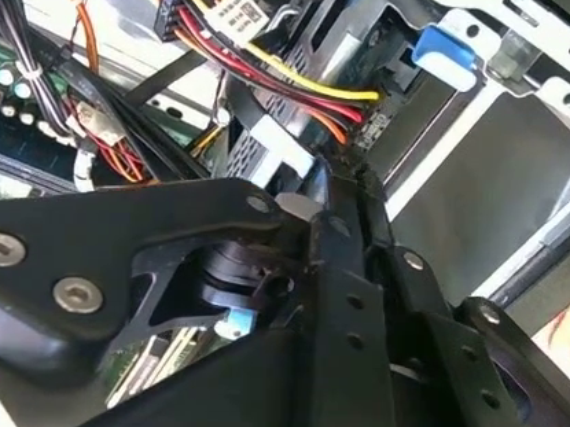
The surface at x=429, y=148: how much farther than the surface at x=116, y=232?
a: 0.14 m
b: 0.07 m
b
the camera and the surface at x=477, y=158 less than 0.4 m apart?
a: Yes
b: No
a
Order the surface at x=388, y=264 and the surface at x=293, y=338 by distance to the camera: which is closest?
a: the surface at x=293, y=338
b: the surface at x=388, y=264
a
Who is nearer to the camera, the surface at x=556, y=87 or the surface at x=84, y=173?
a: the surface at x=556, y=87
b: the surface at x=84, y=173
a
